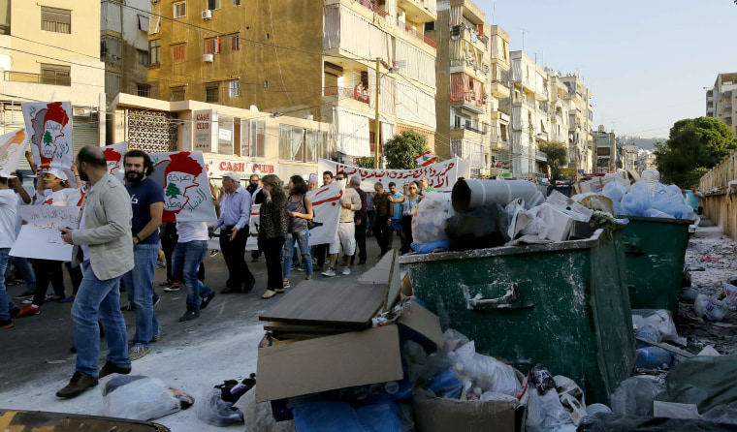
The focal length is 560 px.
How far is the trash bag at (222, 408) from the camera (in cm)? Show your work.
Opposite edges: (196, 414), (243, 414)
Real size ≈ 28.7 cm
Size in pixels = 243 - 196 = 47 px
Distance from the camera = focal length × real size / size in pixels = 560 × 28.7 / 47 = 342.0 cm
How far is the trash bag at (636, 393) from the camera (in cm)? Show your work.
Opposite edges: (612, 393), (659, 393)
Real size ≈ 27.2 cm
Size in pixels = 659 - 612 = 47 px
Distance from the camera = focal length × real size / size in pixels = 560 × 27.2 / 47 = 324.1 cm
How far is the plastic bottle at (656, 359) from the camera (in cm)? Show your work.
Opposite edges: (636, 356), (673, 359)
Real size ≈ 28.3 cm
Size in pixels = √((673 - 636)² + (359 - 356)²) = 37 px
Distance from the camera = focal length × real size / size in pixels = 560 × 28.3 / 37 = 428.3 cm
